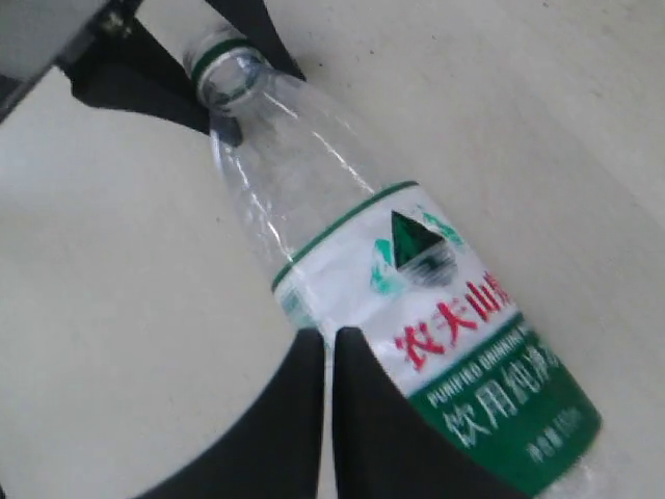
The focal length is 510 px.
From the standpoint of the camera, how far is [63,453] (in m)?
0.276

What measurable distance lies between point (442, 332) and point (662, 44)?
0.136 metres

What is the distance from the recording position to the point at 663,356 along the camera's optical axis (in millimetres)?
179

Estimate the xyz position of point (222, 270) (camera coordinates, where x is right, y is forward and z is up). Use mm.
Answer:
(-52, 246, -22)

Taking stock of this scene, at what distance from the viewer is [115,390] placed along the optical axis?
0.266 metres

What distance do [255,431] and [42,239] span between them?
266mm

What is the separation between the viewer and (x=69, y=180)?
28.6cm

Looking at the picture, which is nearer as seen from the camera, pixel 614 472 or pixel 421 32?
pixel 614 472

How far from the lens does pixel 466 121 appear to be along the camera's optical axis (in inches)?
8.21

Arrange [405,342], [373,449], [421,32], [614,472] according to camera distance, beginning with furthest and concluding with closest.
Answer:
[421,32], [614,472], [405,342], [373,449]

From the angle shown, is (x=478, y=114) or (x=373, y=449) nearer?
(x=373, y=449)

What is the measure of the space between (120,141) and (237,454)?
24.1 cm

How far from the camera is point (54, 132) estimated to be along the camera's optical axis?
0.958 feet

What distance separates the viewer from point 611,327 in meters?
0.185

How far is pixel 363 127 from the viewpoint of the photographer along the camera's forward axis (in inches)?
8.80

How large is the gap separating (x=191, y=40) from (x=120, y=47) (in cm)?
8.7

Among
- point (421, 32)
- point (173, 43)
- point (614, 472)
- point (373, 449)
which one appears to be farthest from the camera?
point (173, 43)

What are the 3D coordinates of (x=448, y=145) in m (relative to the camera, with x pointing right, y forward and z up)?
(0.048, 0.211, 0.033)

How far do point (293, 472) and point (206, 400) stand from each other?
0.647ft

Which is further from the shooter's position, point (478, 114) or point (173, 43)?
point (173, 43)

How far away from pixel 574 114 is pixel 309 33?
0.392 ft

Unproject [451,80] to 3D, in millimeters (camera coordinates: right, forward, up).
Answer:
(50, 212, 60)

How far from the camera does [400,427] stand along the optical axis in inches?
3.00
